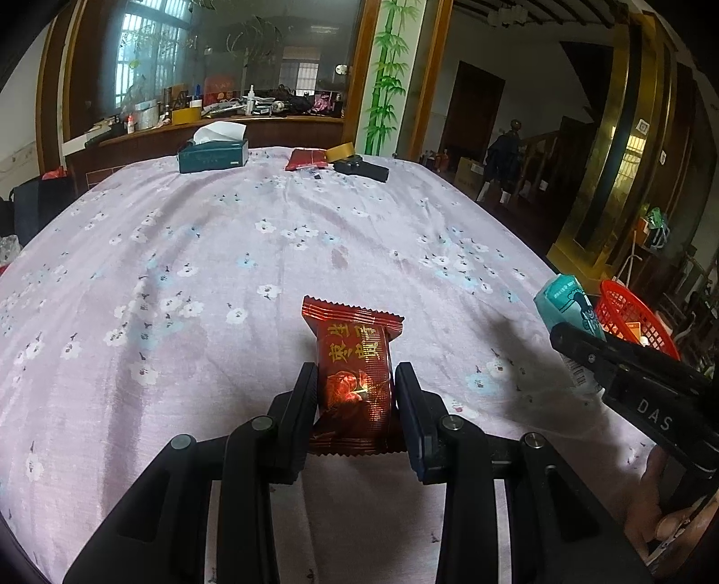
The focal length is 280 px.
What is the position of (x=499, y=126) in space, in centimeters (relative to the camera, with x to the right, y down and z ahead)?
(251.8, -307.5, 373.5)

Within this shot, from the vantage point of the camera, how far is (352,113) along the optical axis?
2.590 ft

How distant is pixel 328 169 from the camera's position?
52.8 cm

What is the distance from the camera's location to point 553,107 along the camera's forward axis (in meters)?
2.97

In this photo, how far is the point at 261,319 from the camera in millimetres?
198

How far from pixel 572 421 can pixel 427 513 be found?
14.1cm

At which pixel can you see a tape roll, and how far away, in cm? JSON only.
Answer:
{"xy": [339, 150], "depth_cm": 56.1}

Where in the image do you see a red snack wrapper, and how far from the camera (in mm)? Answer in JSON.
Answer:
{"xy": [352, 359], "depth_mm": 111}

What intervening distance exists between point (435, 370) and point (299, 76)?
1.05m

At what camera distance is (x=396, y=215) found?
385 millimetres

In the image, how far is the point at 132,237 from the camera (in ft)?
0.77

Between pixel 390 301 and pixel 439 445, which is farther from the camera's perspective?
pixel 390 301

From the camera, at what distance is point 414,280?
263 millimetres

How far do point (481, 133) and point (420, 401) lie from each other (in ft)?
17.15

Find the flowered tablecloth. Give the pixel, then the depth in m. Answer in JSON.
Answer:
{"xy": [202, 251], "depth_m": 0.252}

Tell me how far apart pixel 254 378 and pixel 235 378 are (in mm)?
12

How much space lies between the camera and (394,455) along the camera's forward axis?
0.437 ft

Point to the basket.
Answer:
[620,301]

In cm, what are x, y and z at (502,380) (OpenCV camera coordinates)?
(10.9, 6.2, 18.2)

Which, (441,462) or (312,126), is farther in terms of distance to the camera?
(312,126)

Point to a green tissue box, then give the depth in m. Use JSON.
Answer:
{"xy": [213, 155], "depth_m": 0.453}

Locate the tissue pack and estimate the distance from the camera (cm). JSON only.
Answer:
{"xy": [568, 306], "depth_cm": 13.5}

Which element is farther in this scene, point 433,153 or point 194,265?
point 433,153
